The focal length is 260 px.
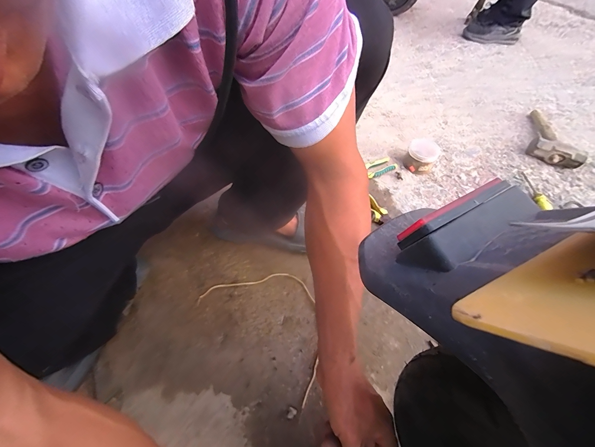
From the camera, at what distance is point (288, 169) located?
1.647 feet

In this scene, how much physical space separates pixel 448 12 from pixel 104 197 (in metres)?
2.480

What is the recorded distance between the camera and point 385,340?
0.507 metres

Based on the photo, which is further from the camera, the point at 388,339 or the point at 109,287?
the point at 388,339

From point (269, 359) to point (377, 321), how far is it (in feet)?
0.723

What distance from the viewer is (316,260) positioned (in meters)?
0.343

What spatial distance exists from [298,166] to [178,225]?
0.351 meters

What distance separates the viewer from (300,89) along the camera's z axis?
0.234 m

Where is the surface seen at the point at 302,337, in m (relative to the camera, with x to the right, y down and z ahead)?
(0.009, 0.216, 0.502)

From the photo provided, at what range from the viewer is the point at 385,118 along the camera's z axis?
38.27 inches

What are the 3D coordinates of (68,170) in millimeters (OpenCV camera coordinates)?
(-169, -39, 196)

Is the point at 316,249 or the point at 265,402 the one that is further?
the point at 265,402

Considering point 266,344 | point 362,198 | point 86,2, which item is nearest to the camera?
point 86,2

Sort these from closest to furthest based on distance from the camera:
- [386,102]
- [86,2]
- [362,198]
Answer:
[86,2] < [362,198] < [386,102]

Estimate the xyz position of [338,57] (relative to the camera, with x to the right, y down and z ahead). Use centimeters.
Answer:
(3.6, -14.6, 23.3)

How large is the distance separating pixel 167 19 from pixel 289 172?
0.350 m

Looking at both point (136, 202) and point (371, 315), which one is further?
point (371, 315)

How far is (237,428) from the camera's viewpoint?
16.75 inches

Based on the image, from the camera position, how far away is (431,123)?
0.962 meters

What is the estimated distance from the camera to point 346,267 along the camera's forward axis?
322 mm

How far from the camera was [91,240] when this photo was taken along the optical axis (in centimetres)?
41.1

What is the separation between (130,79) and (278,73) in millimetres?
109

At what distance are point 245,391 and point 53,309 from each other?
0.304 meters
